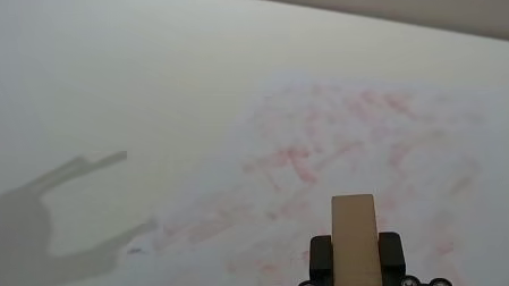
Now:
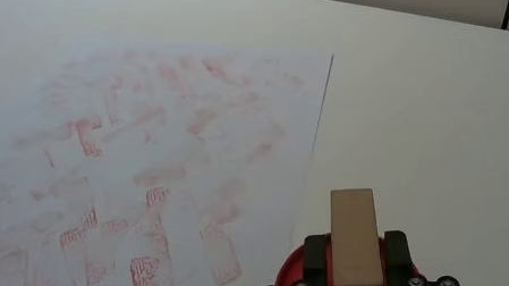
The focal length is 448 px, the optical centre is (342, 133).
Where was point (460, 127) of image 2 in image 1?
out of view
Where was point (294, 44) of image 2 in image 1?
[465, 82]
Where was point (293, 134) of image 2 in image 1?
[486, 171]
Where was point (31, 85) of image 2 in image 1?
[241, 115]
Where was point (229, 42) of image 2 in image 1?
[404, 78]
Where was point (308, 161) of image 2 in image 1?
[508, 199]
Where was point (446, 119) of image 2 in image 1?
out of view
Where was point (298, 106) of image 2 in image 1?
[485, 143]
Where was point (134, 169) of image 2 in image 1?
hidden
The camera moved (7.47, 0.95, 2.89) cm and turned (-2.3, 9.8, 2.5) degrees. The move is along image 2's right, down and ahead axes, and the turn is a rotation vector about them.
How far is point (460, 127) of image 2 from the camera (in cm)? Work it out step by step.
In image 1: out of view, so can't triangulate
Estimated depth ~ 28.8 cm
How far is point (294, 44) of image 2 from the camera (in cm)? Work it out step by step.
In image 1: (465, 82)
Lens distortion: small
Corrected for the turn = (465, 82) rotated by (2.3, -9.8, -2.5) degrees = (383, 62)
Shift in x = 383 - 294 = 89 px
Pixels from centre = 383 - 342 = 41 px
Depth = (focal length * move right - pixels from centre * move ahead) / shift = (448 * 7.47 - 41 * 2.89) / 89 = (3346.56 - 118.49) / 89 = 3228.07 / 89 = 36.3 cm
